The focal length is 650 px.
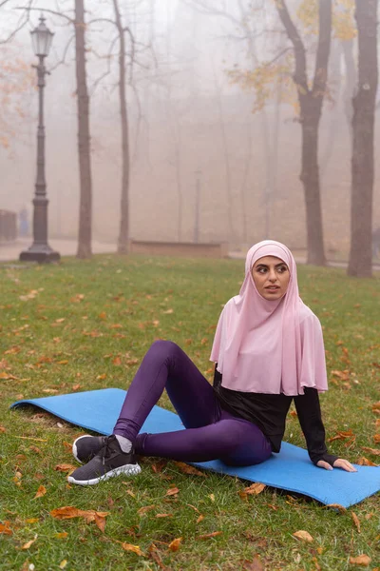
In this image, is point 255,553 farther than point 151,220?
No

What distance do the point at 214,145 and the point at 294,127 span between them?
7189 millimetres

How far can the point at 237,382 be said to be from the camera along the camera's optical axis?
3.66 meters

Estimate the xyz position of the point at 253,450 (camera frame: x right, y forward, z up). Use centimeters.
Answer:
(35, 360, -92)

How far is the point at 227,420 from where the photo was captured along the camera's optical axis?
11.7ft

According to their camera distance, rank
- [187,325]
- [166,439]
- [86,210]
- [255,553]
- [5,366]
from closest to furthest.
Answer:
[255,553] → [166,439] → [5,366] → [187,325] → [86,210]

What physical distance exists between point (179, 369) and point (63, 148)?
66.6m

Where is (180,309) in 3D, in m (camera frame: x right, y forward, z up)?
(-0.13, 9.21, -0.34)

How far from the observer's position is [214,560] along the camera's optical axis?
2.67 metres

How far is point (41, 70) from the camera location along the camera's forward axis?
14.9m

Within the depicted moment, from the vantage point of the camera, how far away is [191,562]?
2631mm

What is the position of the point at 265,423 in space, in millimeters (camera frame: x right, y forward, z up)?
(431, 3691, -789)

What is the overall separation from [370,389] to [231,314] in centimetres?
272

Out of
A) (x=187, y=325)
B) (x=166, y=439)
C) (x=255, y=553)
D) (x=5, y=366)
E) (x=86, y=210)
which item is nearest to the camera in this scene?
(x=255, y=553)

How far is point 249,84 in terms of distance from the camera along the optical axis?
20.5m

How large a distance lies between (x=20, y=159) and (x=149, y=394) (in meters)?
65.5

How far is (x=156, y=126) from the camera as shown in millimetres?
64250

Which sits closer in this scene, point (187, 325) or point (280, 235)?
point (187, 325)

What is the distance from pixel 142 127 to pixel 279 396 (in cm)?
6229

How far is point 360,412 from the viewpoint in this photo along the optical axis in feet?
17.0

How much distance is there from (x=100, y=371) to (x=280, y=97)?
62.6ft

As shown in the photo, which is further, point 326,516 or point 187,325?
point 187,325

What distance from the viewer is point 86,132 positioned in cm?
1702
